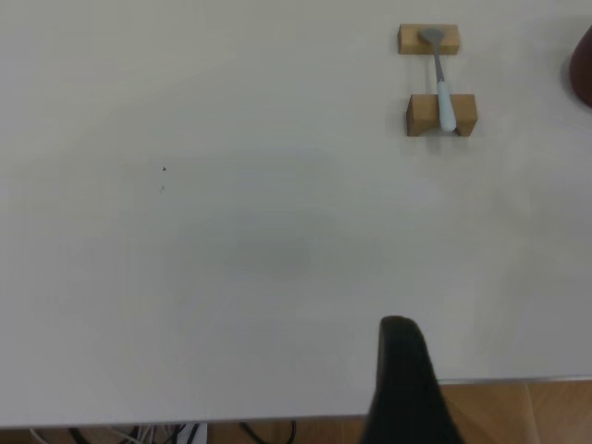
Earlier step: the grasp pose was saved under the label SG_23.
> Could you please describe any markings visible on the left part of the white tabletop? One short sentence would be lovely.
There are a couple of tiny dark specks on the otherwise plain white surface.
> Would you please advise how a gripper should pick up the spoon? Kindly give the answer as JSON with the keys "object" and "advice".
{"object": "spoon", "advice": "Grip the narrow handle gently from above and lift straight up, so that nothing around it is knocked."}
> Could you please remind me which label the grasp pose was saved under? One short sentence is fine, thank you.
The grasp pose was saved under the label SG_23.
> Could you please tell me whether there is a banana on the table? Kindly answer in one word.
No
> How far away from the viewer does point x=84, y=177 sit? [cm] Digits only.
53.4
